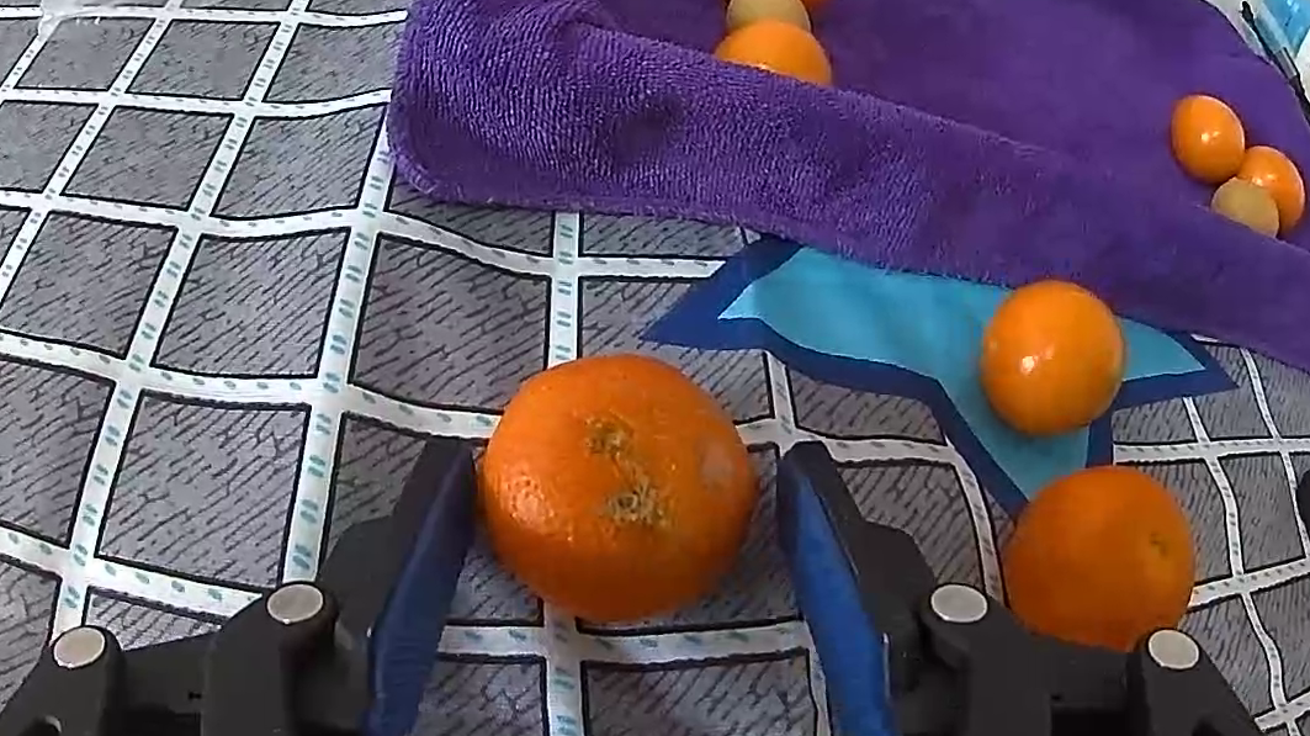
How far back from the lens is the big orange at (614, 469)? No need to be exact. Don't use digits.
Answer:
four inches
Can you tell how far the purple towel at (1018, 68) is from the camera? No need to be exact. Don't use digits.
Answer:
ten inches
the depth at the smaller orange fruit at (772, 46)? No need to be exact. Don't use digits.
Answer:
seven inches
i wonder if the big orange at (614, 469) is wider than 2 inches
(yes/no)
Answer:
no
